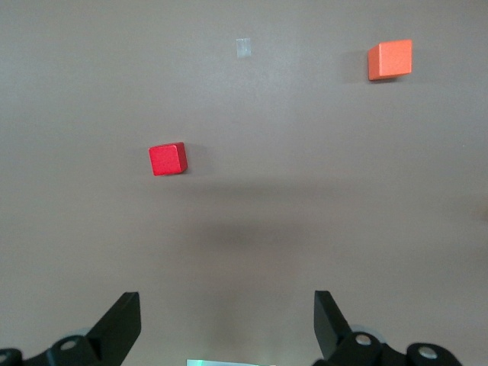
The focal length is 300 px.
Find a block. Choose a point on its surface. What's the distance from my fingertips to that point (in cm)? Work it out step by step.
Where the fingertips would meet: pixel (227, 298), depth ≈ 16.4 cm
Block: pixel (390, 57), depth ≈ 45.2 cm
Ahead = object depth - fingertip depth = 45.2 - 16.4 = 28.8 cm
Right of the fingertips ≈ 23.3 cm
Down from the fingertips ≈ -26.1 cm
Straight-line distance = √(ahead² + right² + down²) = √(28.8² + 23.3² + (-26.1)²) = 45.3 cm
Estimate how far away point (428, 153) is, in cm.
52.2
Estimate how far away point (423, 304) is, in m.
0.59
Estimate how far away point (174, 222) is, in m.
0.57
